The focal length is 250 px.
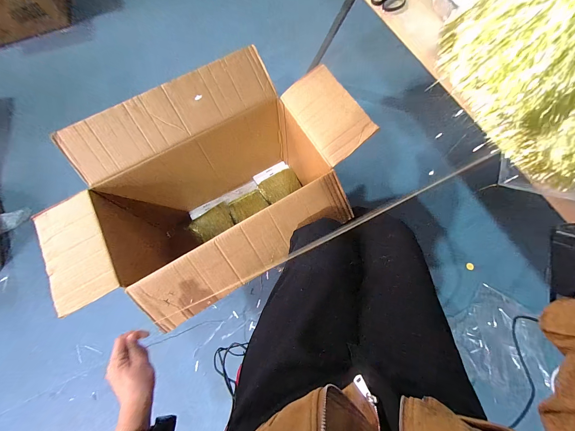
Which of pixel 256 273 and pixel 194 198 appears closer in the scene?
pixel 256 273

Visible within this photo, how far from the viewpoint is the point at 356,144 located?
687mm

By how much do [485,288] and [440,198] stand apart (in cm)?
39.4

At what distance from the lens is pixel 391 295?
0.53m

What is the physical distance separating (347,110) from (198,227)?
68.8cm

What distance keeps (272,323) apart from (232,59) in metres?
0.74

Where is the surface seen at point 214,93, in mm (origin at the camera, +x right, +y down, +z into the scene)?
(-219, -365, 738)

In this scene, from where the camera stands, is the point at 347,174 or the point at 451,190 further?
the point at 347,174

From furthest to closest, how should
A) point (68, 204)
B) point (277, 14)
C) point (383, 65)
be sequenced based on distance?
point (277, 14), point (383, 65), point (68, 204)

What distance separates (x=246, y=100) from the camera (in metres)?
0.76

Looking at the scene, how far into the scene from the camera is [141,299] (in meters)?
0.62

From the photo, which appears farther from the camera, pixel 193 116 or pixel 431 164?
pixel 431 164

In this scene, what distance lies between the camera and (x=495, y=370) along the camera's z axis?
2.838 ft

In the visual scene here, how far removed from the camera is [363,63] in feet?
4.32

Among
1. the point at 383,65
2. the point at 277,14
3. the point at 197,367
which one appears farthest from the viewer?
the point at 277,14

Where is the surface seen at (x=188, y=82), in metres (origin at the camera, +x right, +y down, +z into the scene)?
(-0.287, -0.387, 0.714)

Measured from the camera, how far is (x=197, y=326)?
0.94m

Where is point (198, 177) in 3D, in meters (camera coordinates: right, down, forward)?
(-0.339, -0.143, 0.936)

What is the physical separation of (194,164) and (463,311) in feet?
3.78

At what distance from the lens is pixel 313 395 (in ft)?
0.82

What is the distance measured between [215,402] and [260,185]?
2.805 feet

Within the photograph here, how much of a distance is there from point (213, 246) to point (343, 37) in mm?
1303

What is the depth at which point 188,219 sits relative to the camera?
103.1 centimetres
